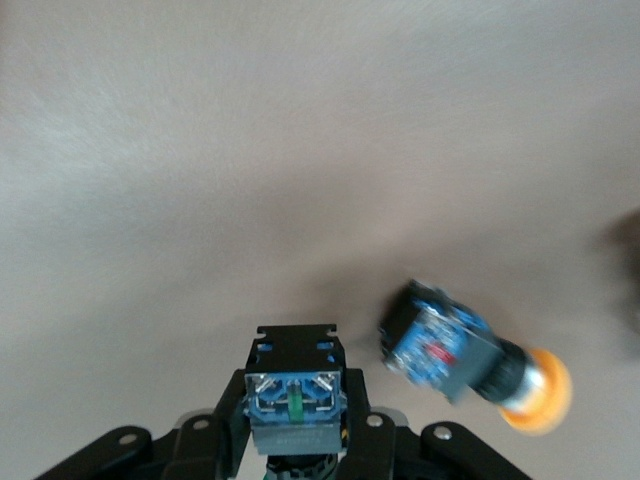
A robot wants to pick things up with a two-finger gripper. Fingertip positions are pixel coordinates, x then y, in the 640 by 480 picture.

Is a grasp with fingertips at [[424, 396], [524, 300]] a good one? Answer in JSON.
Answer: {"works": true}

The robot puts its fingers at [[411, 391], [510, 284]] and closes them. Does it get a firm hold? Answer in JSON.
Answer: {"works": true}

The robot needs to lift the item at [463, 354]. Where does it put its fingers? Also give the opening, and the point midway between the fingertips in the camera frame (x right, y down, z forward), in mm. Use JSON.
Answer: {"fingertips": [[428, 388], [502, 293]], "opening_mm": 62, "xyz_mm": [68, 48, 188]}

